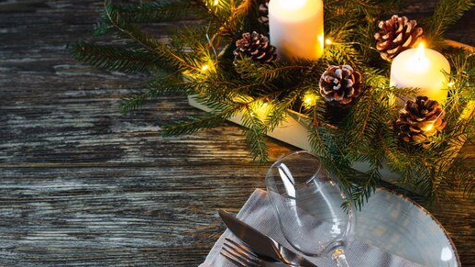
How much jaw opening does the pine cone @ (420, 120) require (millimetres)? Probably around 51 mm.
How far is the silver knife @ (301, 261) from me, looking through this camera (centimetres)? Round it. That's 95 cm.
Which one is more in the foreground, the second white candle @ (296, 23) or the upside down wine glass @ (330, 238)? Going with the upside down wine glass.
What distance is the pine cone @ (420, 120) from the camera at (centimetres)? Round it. Somewhere near 99 cm.
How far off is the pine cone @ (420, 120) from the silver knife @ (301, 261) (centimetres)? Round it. Close to 19 cm.
